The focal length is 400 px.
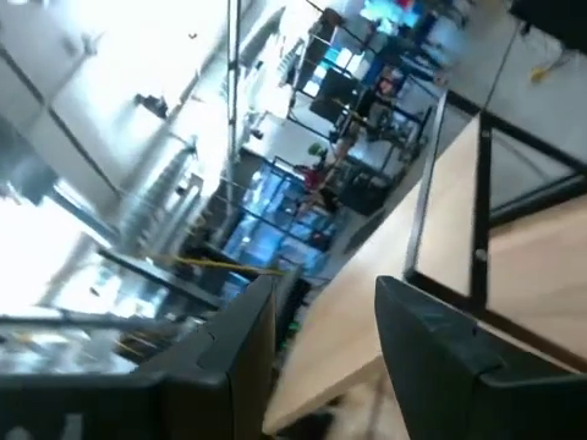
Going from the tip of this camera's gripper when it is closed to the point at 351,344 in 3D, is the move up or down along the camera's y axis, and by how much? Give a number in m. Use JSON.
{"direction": "down", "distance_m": 0.086}

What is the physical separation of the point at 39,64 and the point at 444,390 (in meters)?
3.361

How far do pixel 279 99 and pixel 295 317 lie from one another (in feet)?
12.441

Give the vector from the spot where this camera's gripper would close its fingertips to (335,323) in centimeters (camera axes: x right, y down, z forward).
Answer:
(3.4, 9.1, 31.3)

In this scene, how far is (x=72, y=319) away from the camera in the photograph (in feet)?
12.433

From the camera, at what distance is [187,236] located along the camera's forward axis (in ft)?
15.848

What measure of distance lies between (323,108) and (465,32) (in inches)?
89.51

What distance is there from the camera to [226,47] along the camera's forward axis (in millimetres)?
4581

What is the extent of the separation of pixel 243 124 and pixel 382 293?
4.732 metres

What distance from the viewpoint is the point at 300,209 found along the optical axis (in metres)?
4.805

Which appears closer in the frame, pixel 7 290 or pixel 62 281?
pixel 7 290

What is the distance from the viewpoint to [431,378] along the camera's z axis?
0.239ft

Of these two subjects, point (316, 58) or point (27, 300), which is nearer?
point (27, 300)

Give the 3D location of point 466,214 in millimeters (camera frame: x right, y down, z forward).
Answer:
(111, -4, 254)

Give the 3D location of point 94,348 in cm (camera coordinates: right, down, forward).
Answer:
(-216.3, 140.4, 428.5)

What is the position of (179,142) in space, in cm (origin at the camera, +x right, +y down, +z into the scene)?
(-135.0, -91.7, 468.4)

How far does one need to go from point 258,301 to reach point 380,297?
33 millimetres

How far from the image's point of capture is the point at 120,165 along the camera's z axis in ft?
13.297

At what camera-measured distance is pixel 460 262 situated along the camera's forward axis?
0.749 feet

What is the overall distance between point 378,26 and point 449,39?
2.857 feet

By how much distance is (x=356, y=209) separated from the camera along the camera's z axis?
4712 mm

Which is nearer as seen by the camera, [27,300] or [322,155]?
[27,300]

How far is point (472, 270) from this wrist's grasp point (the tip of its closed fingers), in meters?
0.140

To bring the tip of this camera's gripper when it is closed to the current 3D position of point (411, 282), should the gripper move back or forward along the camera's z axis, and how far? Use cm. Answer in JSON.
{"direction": "forward", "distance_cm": 9.4}

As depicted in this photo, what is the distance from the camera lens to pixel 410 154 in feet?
14.505

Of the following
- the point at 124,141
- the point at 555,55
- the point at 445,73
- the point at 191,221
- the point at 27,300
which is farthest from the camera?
the point at 191,221

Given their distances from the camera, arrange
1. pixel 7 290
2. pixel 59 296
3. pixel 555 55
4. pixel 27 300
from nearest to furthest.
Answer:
pixel 555 55
pixel 7 290
pixel 27 300
pixel 59 296
